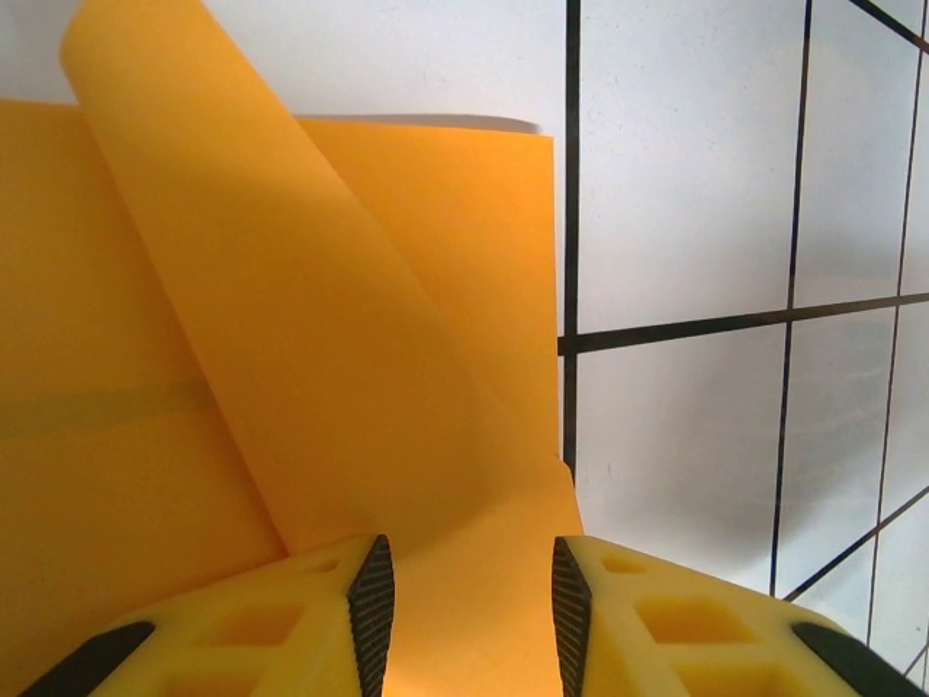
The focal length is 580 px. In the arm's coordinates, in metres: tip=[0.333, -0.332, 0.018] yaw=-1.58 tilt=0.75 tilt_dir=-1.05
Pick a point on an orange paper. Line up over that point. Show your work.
Orange paper: pixel (289, 362)
Going straight down, the gripper lands at: (451, 550)
Error right in the image ≈ -0.027 m
Error up in the image ≈ 0.035 m
Image right, in the arm's axes = (cos(yaw), sin(yaw)) = (cos(-1.58), sin(-1.58)) = (-0.009, -1.000)
Image up, in the arm's axes = (-sin(yaw), cos(yaw)) = (1.000, -0.009)
Move = error right × image right + error up × image up = -0.027 × (-0.009, -1.000) + 0.035 × (1.000, -0.009) = (0.035, 0.027) m
New position = tip + move = (0.333, -0.332) + (0.035, 0.027) = (0.368, -0.305) m
Length of the move = √(0.035² + 0.027²) = 0.044 m
Lined up to begin with (within 0.02 m)? 0.044 ≥ 0.02, so no
